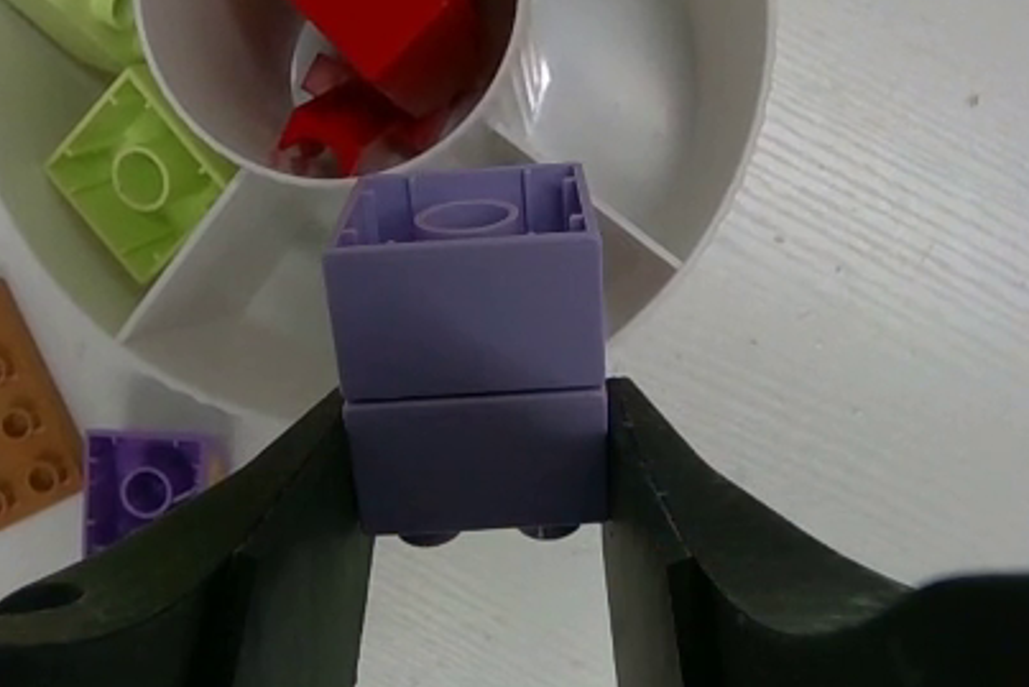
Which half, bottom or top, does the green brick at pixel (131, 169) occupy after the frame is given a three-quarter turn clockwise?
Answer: bottom
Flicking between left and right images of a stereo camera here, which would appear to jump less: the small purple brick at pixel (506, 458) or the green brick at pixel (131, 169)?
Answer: the green brick
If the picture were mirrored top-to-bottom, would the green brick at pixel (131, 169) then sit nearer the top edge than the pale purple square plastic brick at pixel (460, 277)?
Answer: no
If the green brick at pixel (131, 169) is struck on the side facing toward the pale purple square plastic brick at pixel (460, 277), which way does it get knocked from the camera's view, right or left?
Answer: left
